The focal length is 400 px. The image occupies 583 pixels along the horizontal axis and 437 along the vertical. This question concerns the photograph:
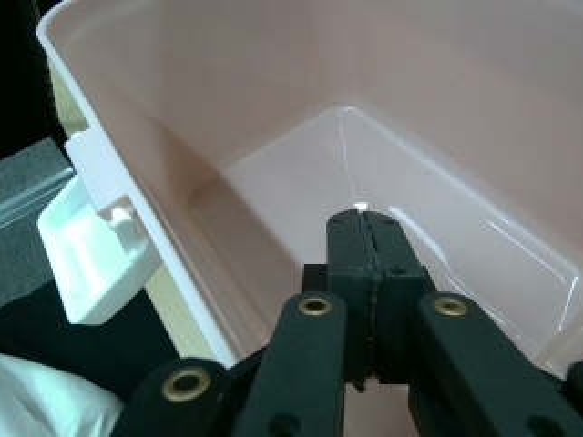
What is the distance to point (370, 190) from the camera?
0.24 m

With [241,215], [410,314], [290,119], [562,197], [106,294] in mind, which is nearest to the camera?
[410,314]

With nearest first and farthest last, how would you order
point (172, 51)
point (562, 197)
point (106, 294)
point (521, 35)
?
point (106, 294) → point (521, 35) → point (562, 197) → point (172, 51)

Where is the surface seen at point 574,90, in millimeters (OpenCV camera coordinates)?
(110, -50, 144)

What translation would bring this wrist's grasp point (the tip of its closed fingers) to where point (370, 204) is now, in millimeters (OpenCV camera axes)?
(30, -17, 128)

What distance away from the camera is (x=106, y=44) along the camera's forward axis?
7.31 inches

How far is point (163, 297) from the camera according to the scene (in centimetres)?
23.0

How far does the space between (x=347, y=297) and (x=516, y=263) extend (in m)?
0.16

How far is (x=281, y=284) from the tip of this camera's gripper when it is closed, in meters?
0.11

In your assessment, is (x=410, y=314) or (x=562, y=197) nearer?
(x=410, y=314)

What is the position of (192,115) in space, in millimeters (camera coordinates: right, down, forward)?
(-57, -60, 236)

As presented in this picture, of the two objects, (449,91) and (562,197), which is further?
(449,91)

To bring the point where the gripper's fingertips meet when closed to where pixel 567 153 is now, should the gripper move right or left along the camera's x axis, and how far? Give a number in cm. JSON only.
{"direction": "right", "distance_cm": 10.2}

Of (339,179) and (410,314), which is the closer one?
(410,314)

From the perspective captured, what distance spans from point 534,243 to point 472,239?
0.104 feet

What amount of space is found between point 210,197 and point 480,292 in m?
0.17

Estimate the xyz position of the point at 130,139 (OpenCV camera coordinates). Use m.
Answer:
(-0.084, -0.042, 0.215)

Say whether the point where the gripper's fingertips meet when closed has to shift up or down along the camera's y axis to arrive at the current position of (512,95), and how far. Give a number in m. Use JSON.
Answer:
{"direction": "up", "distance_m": 0.064}

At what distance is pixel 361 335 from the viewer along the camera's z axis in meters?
0.08

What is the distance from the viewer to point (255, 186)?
26.3 centimetres

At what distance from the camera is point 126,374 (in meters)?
0.28

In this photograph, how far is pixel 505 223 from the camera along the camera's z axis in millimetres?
211

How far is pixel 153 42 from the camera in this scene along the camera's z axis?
19.8cm

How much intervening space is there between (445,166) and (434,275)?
7.4 cm

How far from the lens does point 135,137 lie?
0.22 meters

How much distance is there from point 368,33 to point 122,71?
13.9 cm

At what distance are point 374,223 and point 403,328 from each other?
34 millimetres
